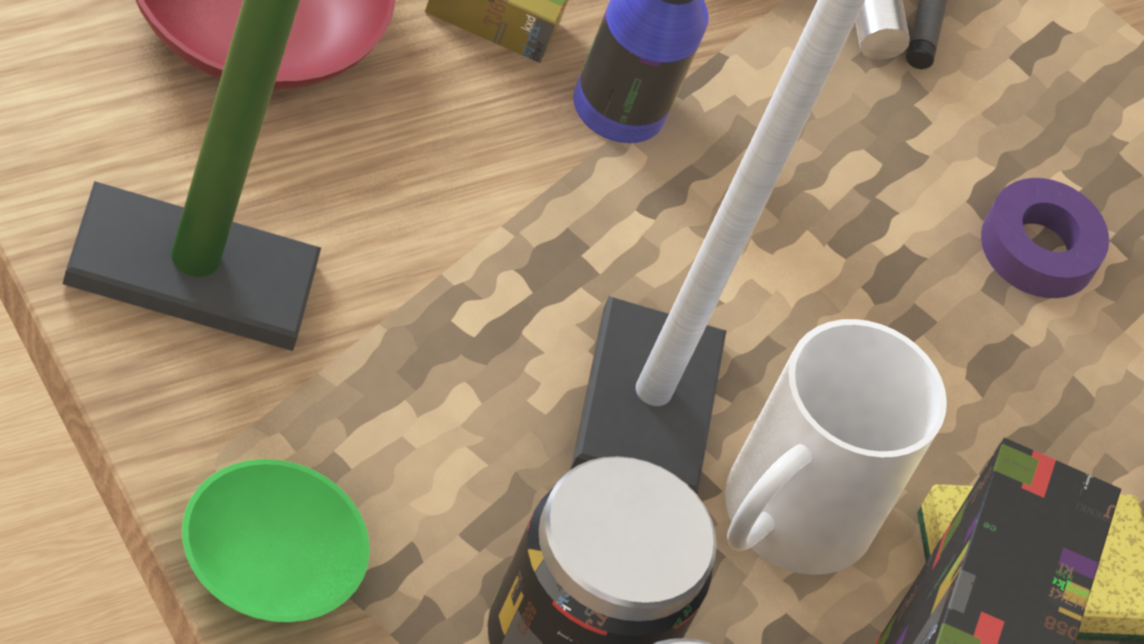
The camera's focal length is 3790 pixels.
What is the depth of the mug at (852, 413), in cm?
185.9
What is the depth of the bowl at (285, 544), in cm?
175.5
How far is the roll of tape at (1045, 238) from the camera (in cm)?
198.8
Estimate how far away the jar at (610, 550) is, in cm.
171.4
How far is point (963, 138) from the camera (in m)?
2.029
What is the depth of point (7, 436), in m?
2.509
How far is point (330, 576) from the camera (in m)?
1.763
